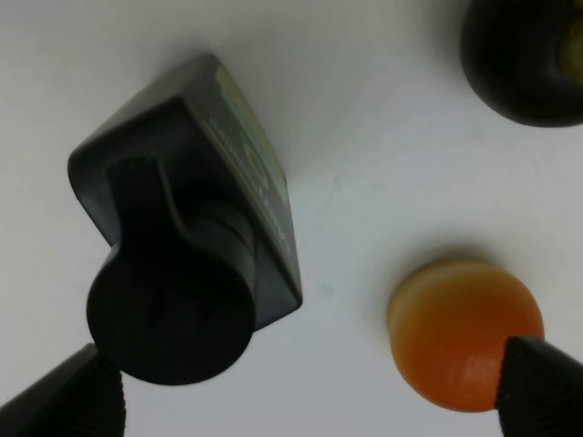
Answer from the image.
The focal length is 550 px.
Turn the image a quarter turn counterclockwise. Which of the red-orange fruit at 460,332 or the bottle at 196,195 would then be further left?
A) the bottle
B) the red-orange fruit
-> A
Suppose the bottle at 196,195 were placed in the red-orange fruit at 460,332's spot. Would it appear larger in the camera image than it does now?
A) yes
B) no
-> B
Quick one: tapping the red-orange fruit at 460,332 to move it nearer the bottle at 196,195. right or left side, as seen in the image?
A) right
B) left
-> A
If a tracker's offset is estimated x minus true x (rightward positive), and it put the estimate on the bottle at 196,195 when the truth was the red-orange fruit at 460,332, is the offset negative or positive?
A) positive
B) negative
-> B
